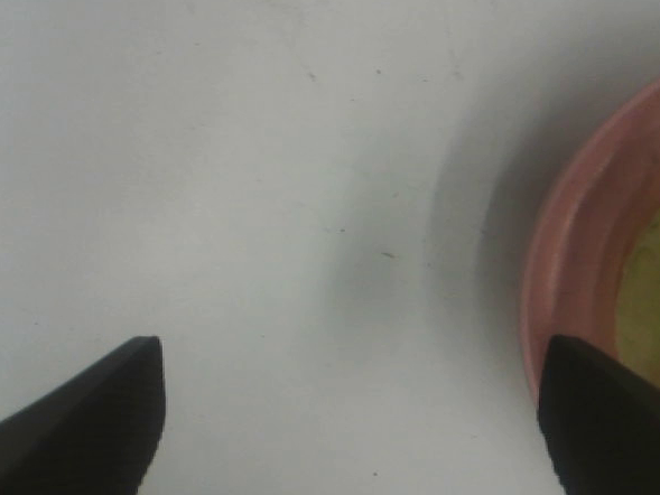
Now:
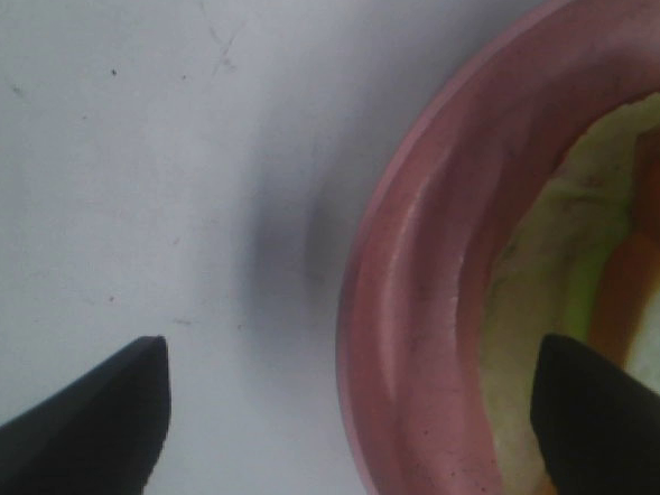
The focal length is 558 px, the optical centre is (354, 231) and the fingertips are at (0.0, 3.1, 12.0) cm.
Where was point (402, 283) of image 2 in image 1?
[562, 258]
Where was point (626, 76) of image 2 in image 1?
out of view
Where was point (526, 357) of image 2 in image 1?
[659, 309]
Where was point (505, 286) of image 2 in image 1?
[646, 253]
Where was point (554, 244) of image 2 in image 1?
out of view
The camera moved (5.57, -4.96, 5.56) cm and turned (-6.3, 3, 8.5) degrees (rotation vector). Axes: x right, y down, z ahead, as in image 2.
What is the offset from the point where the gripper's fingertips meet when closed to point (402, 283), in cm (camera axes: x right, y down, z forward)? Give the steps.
Same point in image 1: (562, 258)
Lens distortion: small
Without the rotation = (562, 258) rotated by (6.3, -3, -8.5) degrees = (527, 168)
Disparity in x = 527 − 402 = 125 px
Pixels from centre = 527 − 354 = 173 px
Depth = (focal length × move right − pixels from centre × move ahead) ÷ disparity = (558 × 5.57 − 173 × 5.56) ÷ 125 = (3108.06 − 961.88) ÷ 125 = 2146.18 ÷ 125 = 17.2 cm
Right of the camera = (x − centre x) × depth ÷ focal length = (402 − 354) × 17.2 ÷ 558 = 1.5 cm
Down from the camera = (y − centre y) × depth ÷ focal length = (283 − 231) × 17.2 ÷ 558 = 1.6 cm
Offset = (right, down, depth) − fingertips = (1.5, 1.6, 17.2) − (0.0, 3.1, 12.0) = (1.5, -1.5, 5.2) cm
Would the fingertips close on that exact spot? no
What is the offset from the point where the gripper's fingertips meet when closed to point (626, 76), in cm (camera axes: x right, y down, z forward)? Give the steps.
Same point in image 1: out of view, so can't triangulate
Estimated depth ≈ 15.9 cm
Right of the camera = (x − centre x) × depth ÷ focal length = (626 − 354) × 15.9 ÷ 558 = 7.8 cm
Down from the camera = (y − centre y) × depth ÷ focal length = (76 − 231) × 15.9 ÷ 558 = -4.4 cm
Offset = (right, down, depth) − fingertips = (7.8, -4.4, 15.9) − (0.0, 3.1, 12.0) = (7.8, -7.5, 3.9) cm
Would the fingertips close on that exact spot? no
